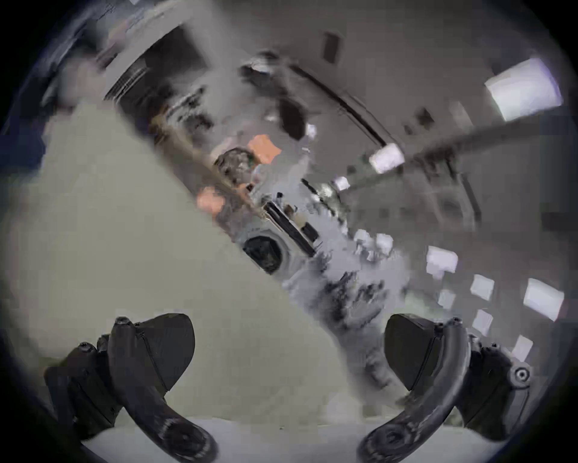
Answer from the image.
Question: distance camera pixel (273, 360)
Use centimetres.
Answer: 41 centimetres

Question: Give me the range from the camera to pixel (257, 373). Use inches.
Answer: 13 inches

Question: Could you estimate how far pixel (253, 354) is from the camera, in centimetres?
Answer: 37 centimetres

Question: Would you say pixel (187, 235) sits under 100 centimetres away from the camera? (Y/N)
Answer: Y

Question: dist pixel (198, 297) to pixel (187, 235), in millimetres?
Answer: 236 millimetres

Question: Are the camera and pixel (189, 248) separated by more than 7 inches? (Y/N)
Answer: Y

